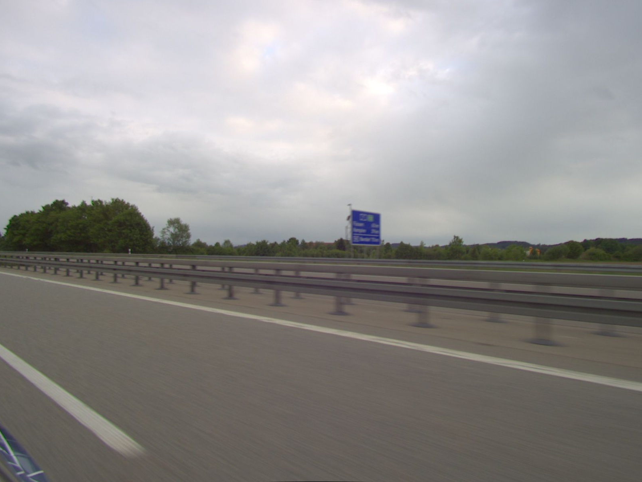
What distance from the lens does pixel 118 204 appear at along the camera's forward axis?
230ft

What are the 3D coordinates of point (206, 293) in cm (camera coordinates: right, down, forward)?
(-405, 178, 1417)

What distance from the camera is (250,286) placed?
10216 millimetres

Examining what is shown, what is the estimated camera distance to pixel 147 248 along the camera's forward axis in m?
64.5

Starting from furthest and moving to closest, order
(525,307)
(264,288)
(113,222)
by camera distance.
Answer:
(113,222) > (264,288) > (525,307)

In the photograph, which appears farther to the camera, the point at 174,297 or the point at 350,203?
the point at 350,203

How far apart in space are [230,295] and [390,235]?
19.9 metres

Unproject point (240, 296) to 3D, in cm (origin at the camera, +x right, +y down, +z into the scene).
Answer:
(-264, 177, 1313)

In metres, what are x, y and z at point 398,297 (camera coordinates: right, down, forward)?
(1.45, 1.01, 7.45)

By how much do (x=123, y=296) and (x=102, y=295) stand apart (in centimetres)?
84

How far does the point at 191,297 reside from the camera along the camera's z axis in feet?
40.0

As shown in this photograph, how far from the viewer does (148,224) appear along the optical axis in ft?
216

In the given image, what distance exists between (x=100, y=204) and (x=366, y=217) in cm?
6557

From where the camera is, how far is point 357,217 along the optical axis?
29.4m

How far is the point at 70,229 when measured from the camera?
243ft

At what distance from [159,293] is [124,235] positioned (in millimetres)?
54695

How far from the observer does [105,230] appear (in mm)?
69031

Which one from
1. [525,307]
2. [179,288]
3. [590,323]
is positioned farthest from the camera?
[179,288]

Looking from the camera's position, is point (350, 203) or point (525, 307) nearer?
point (525, 307)

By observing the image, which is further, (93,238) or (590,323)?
(93,238)

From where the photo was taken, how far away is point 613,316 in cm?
530

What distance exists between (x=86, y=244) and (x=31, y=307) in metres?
75.6

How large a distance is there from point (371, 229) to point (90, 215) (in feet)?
212
